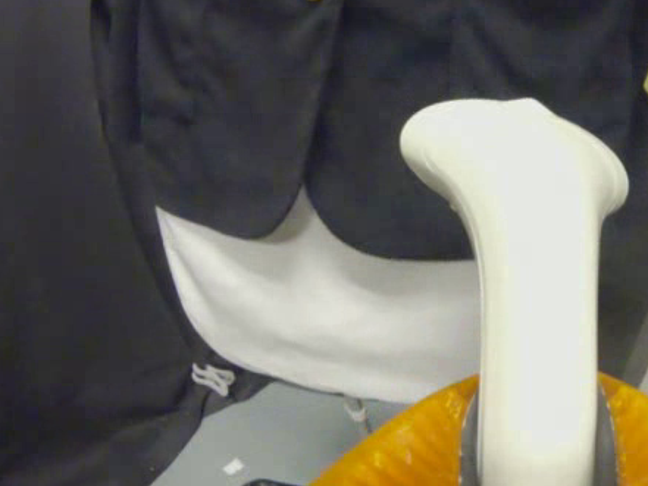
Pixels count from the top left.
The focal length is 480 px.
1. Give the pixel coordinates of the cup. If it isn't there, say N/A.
N/A
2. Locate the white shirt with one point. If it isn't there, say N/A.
x=296, y=309
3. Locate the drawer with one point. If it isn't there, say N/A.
N/A
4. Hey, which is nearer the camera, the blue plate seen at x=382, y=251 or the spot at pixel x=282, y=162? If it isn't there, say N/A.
N/A
